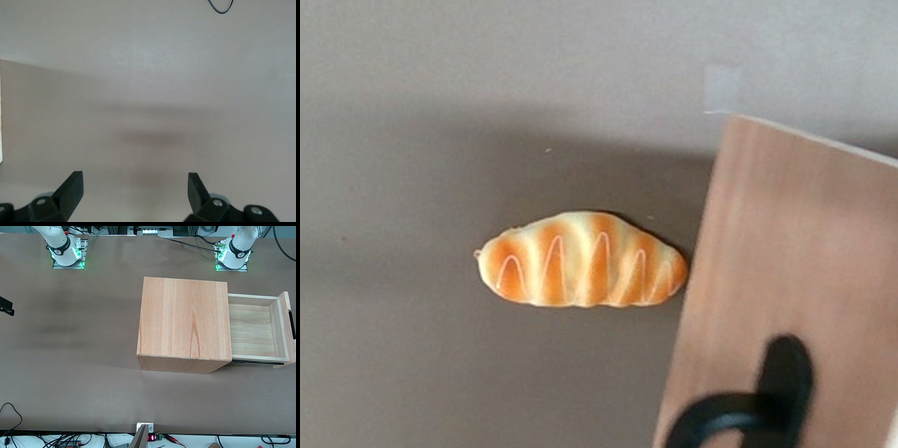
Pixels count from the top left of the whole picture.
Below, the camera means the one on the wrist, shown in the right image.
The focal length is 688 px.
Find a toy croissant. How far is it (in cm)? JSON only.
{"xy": [582, 259], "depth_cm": 41.9}
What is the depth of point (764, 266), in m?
0.227
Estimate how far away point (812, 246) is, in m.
0.200
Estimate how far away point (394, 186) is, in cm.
41.5
